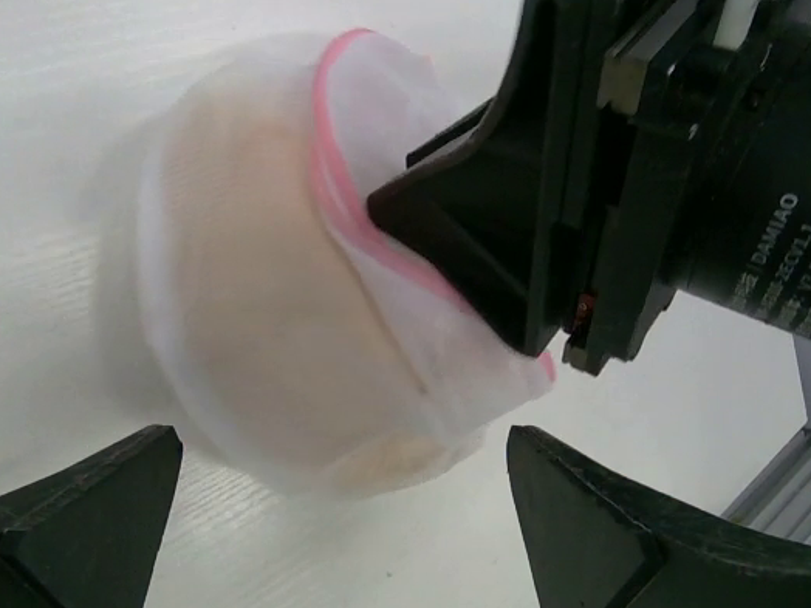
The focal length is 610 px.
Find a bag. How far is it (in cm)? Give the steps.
Position in the image: (307, 393)
Opposite edges: (234, 49), (398, 487)
Size in the image = √((398 - 234)² + (487 - 49)²) = 468 px
True size ≈ 21.1 cm
Depth = focal length · true size / size in the image = 610 · 21.1 / 468 = 27.5 cm
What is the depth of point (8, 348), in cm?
21.3
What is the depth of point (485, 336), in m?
0.200
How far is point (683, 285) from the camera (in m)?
0.136
